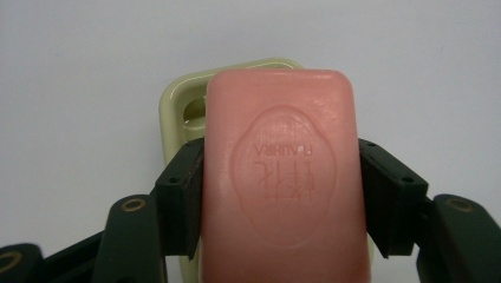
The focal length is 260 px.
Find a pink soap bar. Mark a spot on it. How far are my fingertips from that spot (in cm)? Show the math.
Where the fingertips would meet: pixel (272, 158), depth ≈ 11.4 cm
Pink soap bar: pixel (284, 235), depth ≈ 7.5 cm
Ahead = object depth - fingertip depth = 7.5 - 11.4 = -3.9 cm
Right of the fingertips ≈ 0.0 cm
Down from the fingertips ≈ 2.0 cm
Straight-line distance = sqrt(ahead^2 + right^2 + down^2) = sqrt((-3.9)^2 + 0.0^2 + 2.0^2) = 4.4 cm
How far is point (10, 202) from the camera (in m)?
0.147
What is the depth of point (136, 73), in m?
0.179
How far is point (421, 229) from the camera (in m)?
0.068
